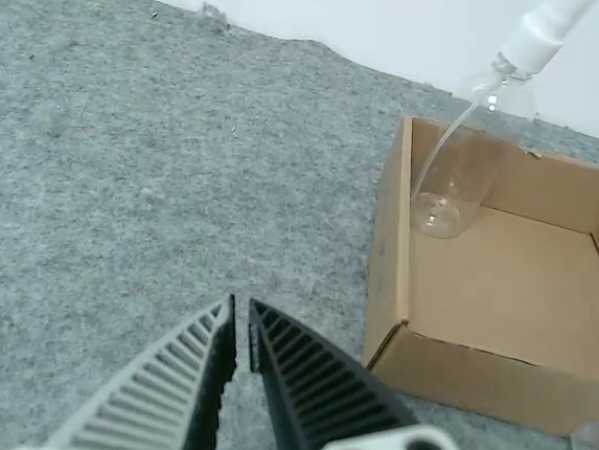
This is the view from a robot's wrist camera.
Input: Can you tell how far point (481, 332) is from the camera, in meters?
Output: About 0.269 meters.
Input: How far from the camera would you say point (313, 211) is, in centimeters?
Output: About 29.4 centimeters from the camera.
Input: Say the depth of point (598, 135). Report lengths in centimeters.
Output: Estimated at 48.8 centimeters.
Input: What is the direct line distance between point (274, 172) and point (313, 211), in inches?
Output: 1.6 inches or so.
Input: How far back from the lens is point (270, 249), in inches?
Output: 10.7 inches.
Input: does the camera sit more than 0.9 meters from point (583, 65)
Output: No
